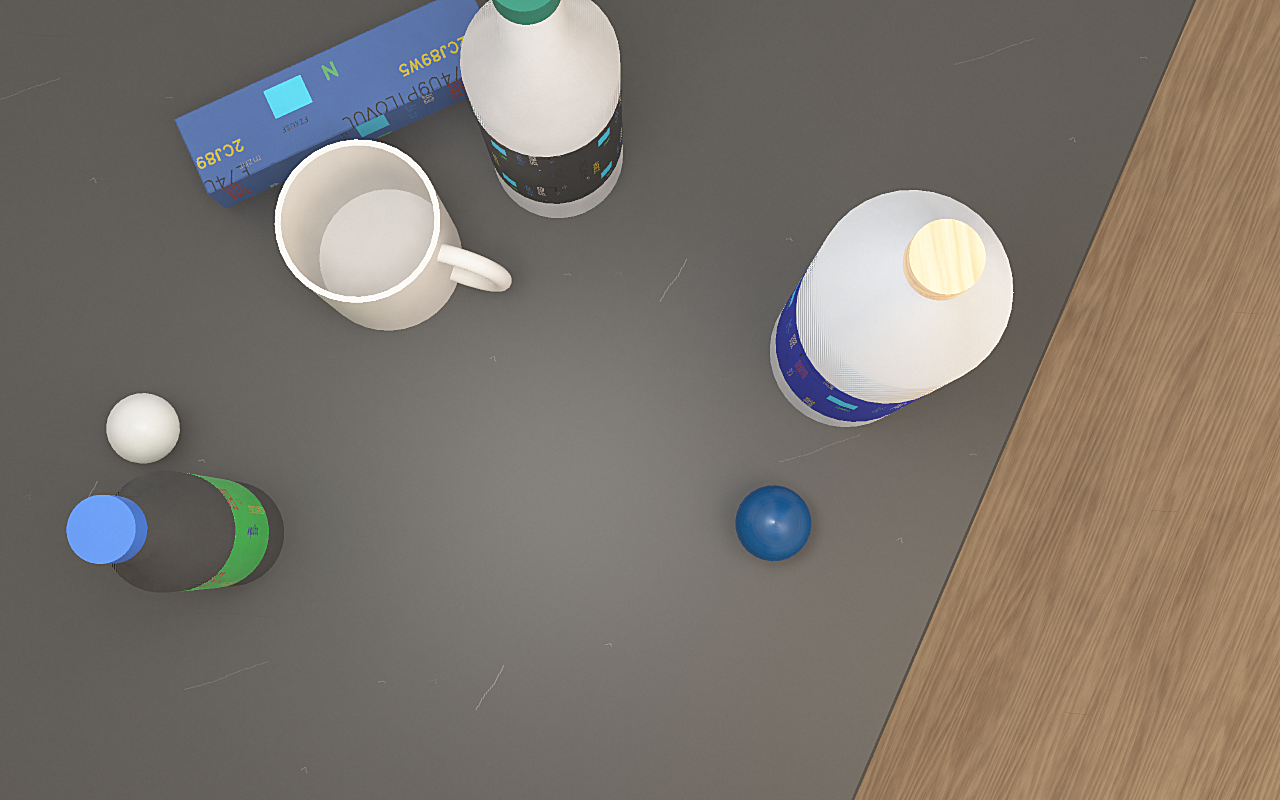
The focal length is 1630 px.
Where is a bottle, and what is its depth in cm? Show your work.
Position in the image: (180, 532)
Endpoints: (175, 471), (175, 591)
Apparent size = 591 - 471 = 120 px
True size ≈ 5.8 cm
Depth = focal length × true size / apparent size = 1630 × 5.8 / 120 = 78.8 cm
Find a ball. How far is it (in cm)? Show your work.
Position in the image: (773, 523)
Endpoints: (746, 496), (799, 549)
Apparent size = √((799 - 746)² + (549 - 496)²) = 75 px
True size ≈ 4.1 cm
Depth = focal length × true size / apparent size = 1630 × 4.1 / 75 = 89.1 cm
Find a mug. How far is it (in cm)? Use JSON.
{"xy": [375, 236], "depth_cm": 94.9}
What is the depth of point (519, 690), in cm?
93.0
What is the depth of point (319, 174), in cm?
87.3
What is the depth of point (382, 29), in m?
0.923
